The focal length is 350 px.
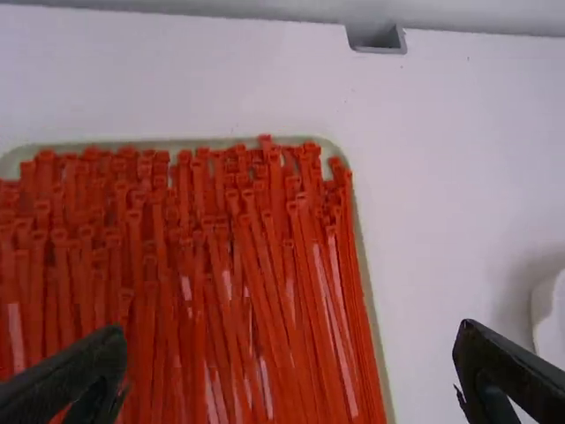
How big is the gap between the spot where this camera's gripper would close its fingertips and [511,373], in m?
0.051

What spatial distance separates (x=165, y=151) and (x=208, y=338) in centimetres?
14.1

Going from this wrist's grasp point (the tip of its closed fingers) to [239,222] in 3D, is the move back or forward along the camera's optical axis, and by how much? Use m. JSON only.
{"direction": "forward", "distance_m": 0.159}

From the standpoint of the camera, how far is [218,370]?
23.3 centimetres

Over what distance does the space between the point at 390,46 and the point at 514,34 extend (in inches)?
7.46

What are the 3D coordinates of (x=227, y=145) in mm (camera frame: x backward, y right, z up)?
(-272, -50, 55)

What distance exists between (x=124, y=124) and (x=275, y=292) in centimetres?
17.3

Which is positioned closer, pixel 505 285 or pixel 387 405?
pixel 387 405

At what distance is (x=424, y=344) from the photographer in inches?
11.51

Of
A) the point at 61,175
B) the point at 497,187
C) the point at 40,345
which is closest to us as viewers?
the point at 40,345

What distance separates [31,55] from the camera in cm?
25.6

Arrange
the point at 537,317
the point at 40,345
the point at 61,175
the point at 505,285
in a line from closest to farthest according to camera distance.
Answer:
1. the point at 40,345
2. the point at 61,175
3. the point at 537,317
4. the point at 505,285

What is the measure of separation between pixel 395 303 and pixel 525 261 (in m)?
0.156

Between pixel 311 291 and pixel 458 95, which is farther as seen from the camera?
pixel 458 95

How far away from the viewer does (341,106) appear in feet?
1.052

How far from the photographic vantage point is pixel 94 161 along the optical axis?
0.794ft

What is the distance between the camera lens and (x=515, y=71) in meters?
0.395

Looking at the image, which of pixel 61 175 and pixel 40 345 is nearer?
pixel 40 345

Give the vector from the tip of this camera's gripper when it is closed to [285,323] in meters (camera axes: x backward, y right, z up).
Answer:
(-0.156, -0.004, -0.044)

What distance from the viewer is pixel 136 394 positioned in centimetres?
21.9

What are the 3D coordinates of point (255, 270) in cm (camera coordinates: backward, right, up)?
(-25.0, -2.5, -4.0)

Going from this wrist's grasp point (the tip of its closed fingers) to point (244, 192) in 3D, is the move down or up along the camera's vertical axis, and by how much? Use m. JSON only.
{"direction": "up", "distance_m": 0.052}

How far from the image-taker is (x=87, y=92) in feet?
0.858

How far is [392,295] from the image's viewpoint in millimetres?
294

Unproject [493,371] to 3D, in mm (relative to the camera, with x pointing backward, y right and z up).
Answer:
(-77, 46, -35)

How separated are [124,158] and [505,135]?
37.6 cm

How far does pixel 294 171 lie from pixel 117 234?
0.140 metres
